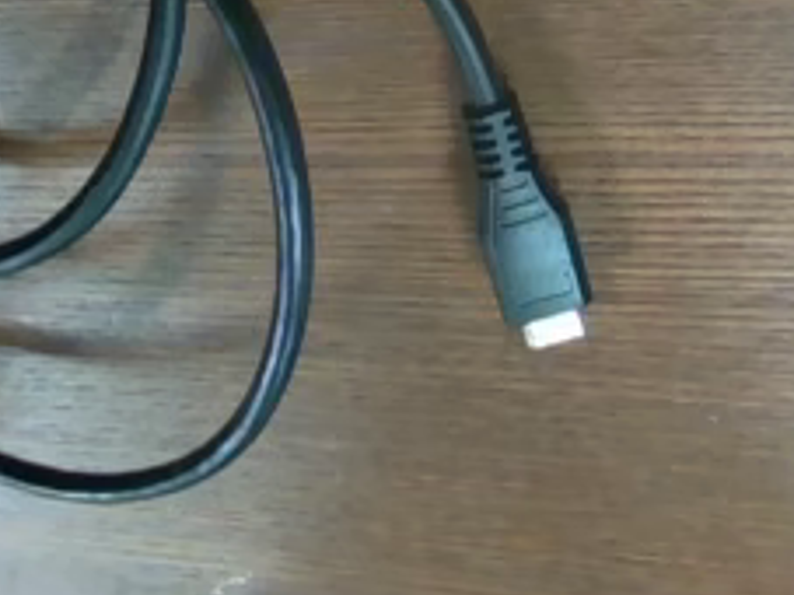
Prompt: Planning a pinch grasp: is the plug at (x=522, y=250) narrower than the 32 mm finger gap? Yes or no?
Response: yes

